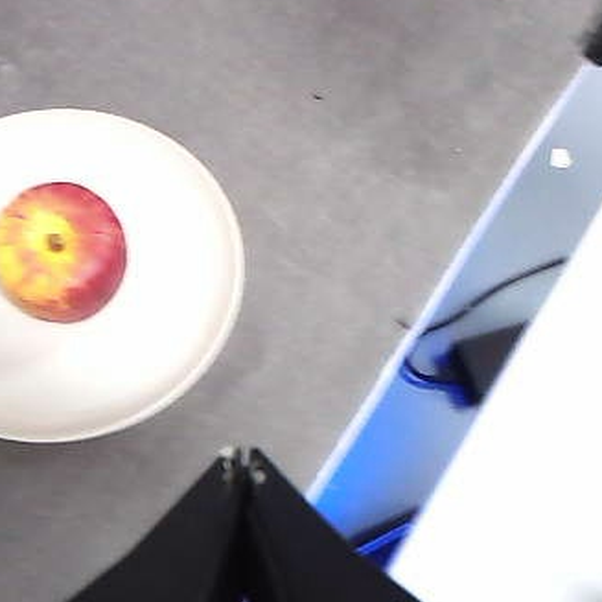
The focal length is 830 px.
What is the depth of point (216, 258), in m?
0.472
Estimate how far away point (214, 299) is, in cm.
46.4
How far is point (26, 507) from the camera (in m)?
0.426
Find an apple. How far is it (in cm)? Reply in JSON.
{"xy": [57, 242], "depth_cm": 44.3}
